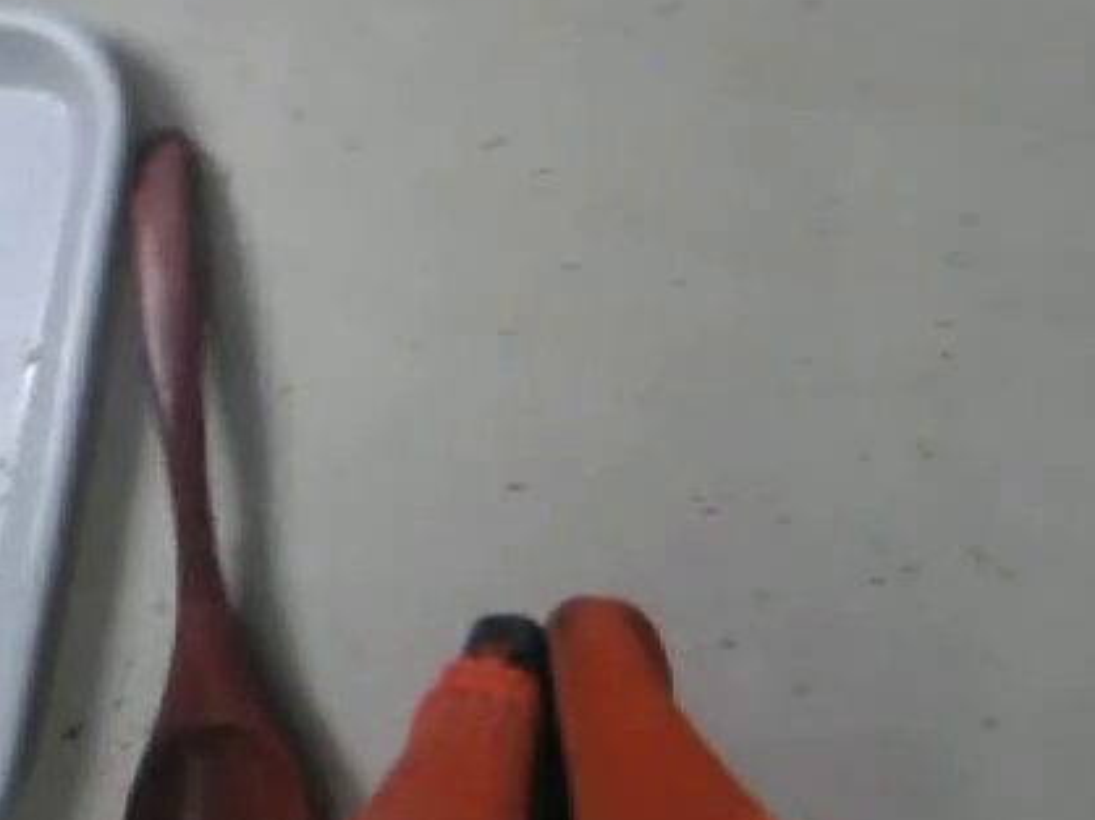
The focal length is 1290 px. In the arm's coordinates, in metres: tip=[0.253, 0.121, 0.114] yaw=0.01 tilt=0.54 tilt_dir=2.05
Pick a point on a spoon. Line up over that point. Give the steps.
Spoon: pixel (200, 685)
Where the gripper would land: (706, 622)
Error right in the picture ~ -0.097 m
Error up in the picture ~ -0.015 m
Picture right, in the arm's axes = (cos(yaw), sin(yaw)) = (cos(0.01), sin(0.01)) = (1.000, 0.010)
Picture up, in the arm's axes = (-sin(yaw), cos(yaw)) = (-0.010, 1.000)
Move = error right * picture right + error up * picture up = -0.097 * (1.000, 0.010) + (-0.015) * (-0.010, 1.000) = (-0.097, -0.016) m
New position = tip + move = (0.253, 0.121) + (-0.097, -0.016) = (0.156, 0.105) m
Length of the move = sqrt((-0.097)**2 + (-0.016)**2) = 0.098 m
Lined up to begin with (within 0.02 m)? 0.098 >= 0.02, so no
